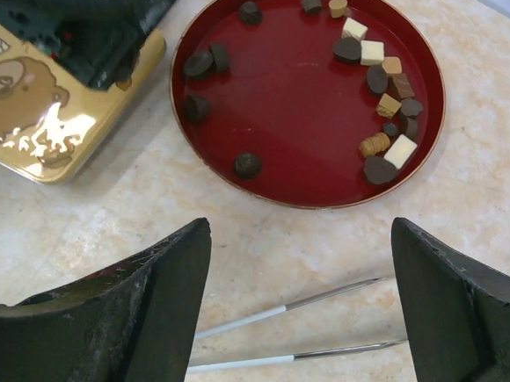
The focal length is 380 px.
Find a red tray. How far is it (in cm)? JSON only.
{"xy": [290, 101], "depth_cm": 42.9}
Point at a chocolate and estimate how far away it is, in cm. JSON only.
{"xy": [378, 75], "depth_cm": 43.4}
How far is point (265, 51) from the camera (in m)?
0.451
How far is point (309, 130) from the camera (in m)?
0.419
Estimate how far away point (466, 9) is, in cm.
52.0
